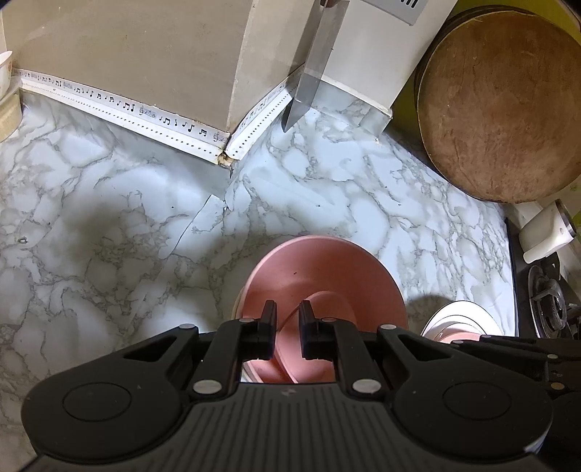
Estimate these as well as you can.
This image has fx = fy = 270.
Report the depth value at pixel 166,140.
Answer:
about 22.4 cm
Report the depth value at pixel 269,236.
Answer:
about 27.2 cm
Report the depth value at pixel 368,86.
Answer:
about 35.5 cm
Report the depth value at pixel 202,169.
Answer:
about 24.4 cm
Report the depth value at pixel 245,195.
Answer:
about 28.8 cm
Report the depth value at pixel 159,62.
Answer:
about 17.4 cm
